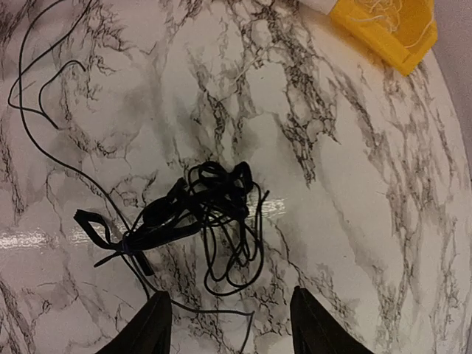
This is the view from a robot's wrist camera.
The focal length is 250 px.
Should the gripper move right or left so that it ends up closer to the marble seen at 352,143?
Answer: right
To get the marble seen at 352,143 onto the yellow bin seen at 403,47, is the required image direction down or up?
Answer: up
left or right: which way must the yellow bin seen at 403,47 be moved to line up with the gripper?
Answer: left
